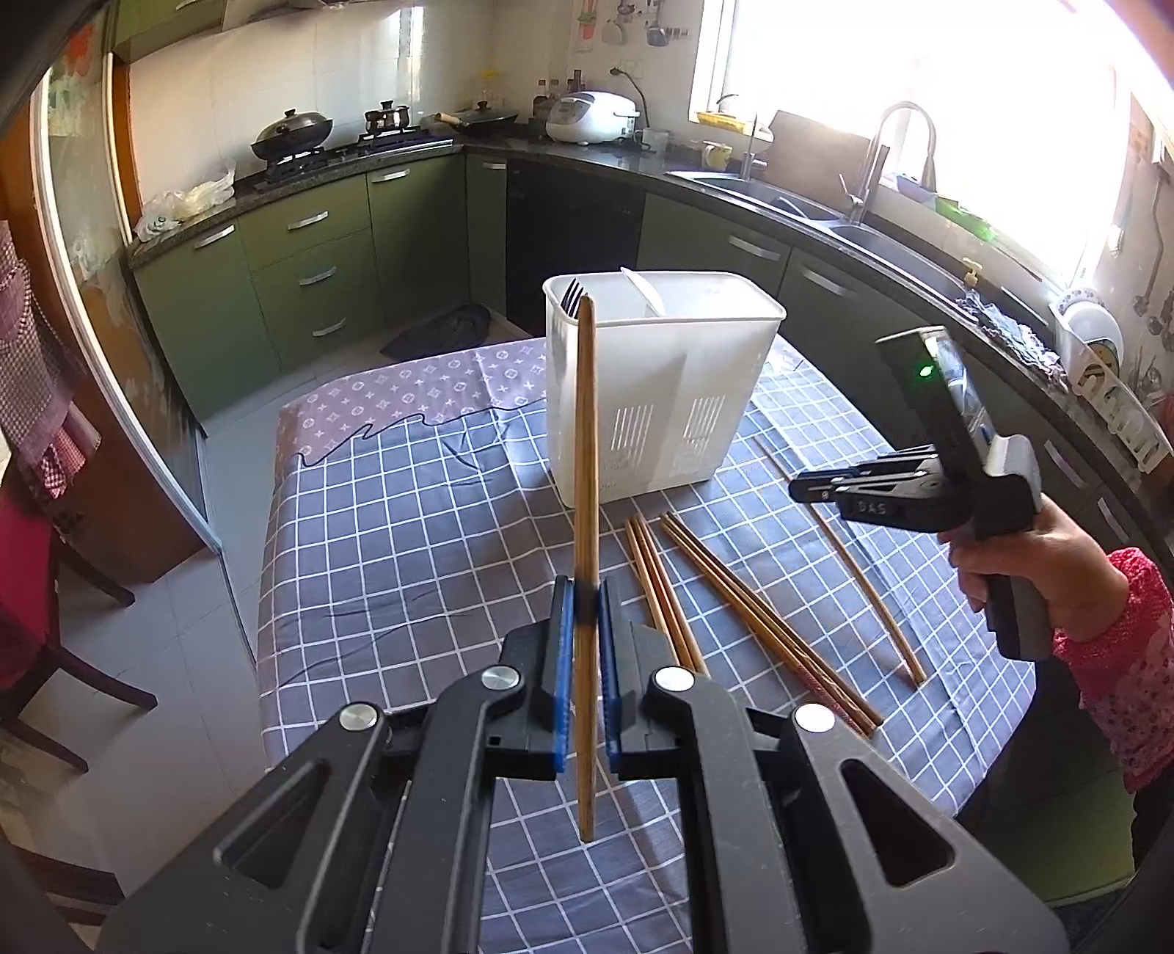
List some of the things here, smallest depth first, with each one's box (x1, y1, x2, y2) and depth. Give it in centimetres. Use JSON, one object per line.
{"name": "black fork", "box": [561, 279, 585, 318], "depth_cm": 22.3}
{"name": "white plastic container", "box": [543, 272, 785, 506], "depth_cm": 26.7}
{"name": "metal faucet", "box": [840, 101, 936, 224], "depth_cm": 85.0}
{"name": "wooden cutting board", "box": [758, 111, 869, 212], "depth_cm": 96.7}
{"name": "white rice cooker", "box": [546, 91, 639, 145], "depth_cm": 116.0}
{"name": "black wok", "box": [437, 101, 519, 136], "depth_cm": 134.3}

